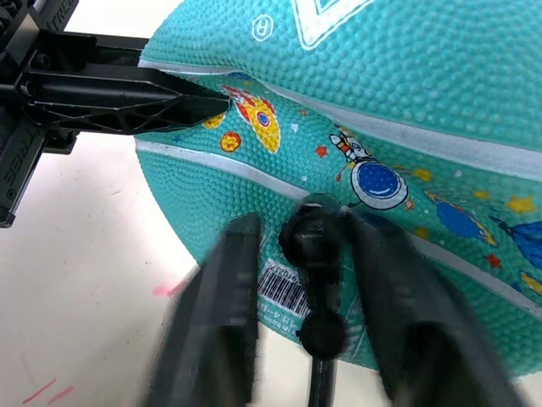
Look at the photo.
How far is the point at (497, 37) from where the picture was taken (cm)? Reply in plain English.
The point at (497, 37) sits 6.3 cm from the camera.
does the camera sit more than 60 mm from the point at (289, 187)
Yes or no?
yes
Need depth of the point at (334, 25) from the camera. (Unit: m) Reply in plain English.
The z-distance from the camera to the point at (334, 25) is 0.070 m.
